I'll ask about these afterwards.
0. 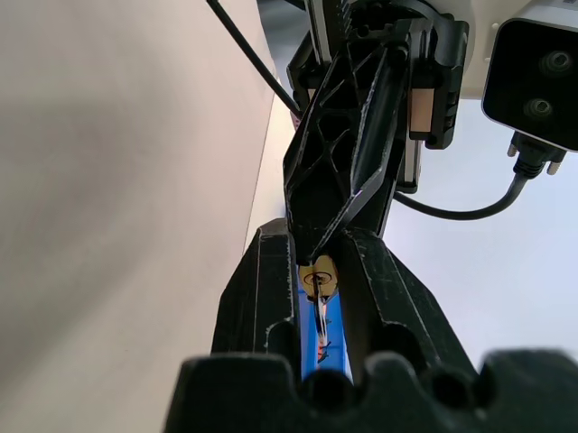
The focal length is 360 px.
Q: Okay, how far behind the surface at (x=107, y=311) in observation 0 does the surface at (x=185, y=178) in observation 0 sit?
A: 90 millimetres more distance.
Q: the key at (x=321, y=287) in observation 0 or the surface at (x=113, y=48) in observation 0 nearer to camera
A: Looks like the key at (x=321, y=287) in observation 0.
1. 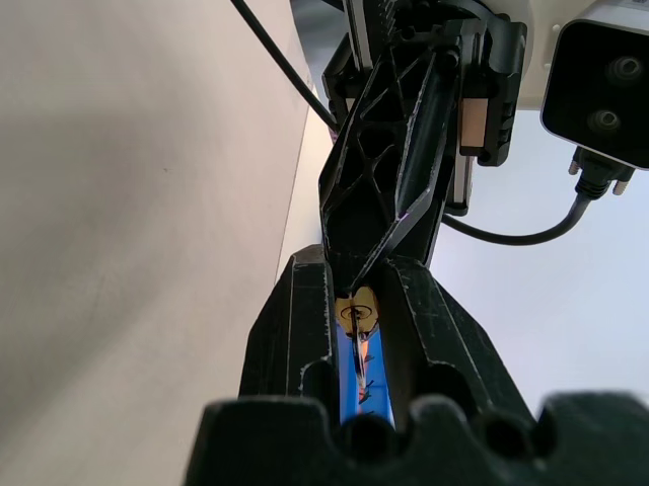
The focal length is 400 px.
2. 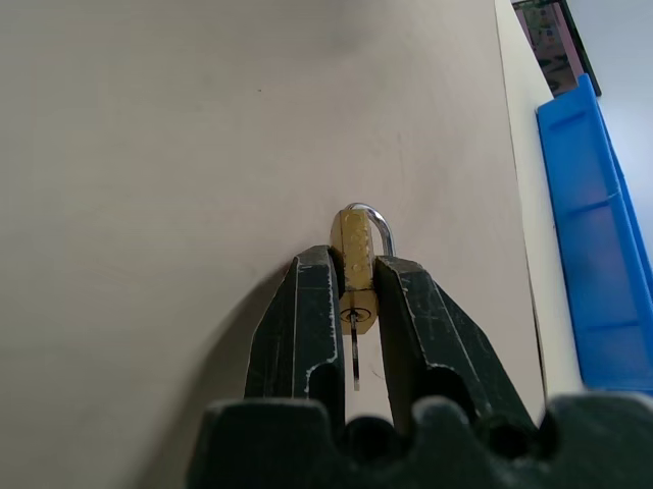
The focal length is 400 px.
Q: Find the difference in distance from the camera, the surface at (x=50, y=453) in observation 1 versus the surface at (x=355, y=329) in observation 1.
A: The surface at (x=50, y=453) in observation 1 sits 53 millimetres further back.
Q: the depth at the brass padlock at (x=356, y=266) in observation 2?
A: The depth is 98 millimetres.
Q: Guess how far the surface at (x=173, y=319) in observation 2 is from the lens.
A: I'd say 81 millimetres.
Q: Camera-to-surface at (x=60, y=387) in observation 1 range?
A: Estimated at 146 millimetres.
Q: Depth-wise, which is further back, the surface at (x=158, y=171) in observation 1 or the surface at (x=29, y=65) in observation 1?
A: The surface at (x=158, y=171) in observation 1, by depth.
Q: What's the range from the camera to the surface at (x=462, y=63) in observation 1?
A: Close to 104 millimetres.
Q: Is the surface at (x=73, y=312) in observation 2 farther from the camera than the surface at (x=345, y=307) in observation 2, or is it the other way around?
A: The surface at (x=345, y=307) in observation 2 is farther.
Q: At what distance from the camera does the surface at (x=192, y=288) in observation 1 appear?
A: 239 millimetres or so.
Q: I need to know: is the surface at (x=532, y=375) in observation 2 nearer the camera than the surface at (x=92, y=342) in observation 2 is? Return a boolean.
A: False
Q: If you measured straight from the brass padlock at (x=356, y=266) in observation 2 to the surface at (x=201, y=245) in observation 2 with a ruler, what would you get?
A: Roughly 37 millimetres in a straight line.
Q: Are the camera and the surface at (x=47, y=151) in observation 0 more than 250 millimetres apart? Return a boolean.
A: False
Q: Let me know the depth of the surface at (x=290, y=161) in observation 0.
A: The surface at (x=290, y=161) in observation 0 sits about 91 millimetres away.
